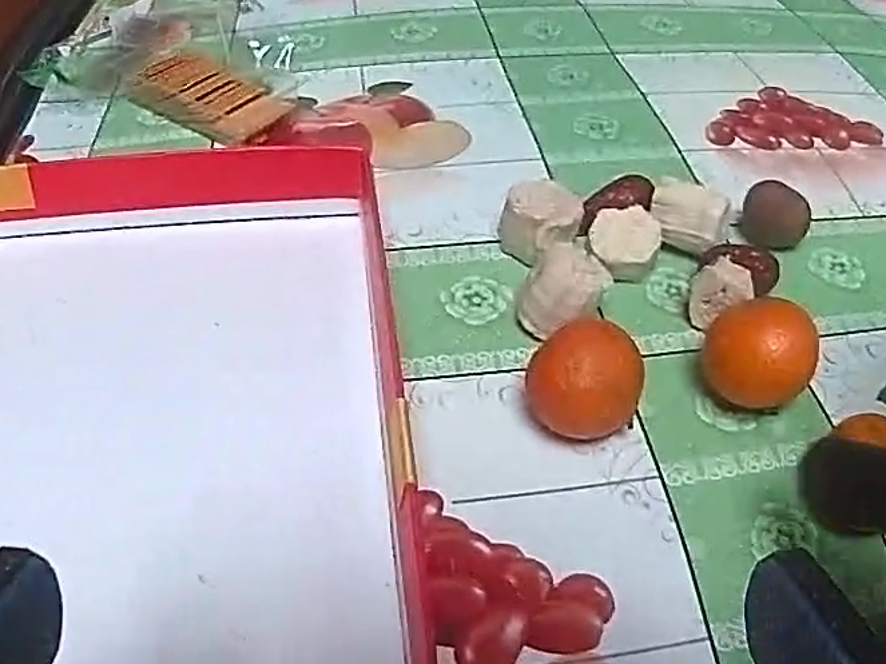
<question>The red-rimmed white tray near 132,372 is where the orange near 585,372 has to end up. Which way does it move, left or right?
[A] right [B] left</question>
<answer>[B] left</answer>
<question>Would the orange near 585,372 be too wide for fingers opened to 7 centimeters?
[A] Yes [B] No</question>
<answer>[B] No</answer>
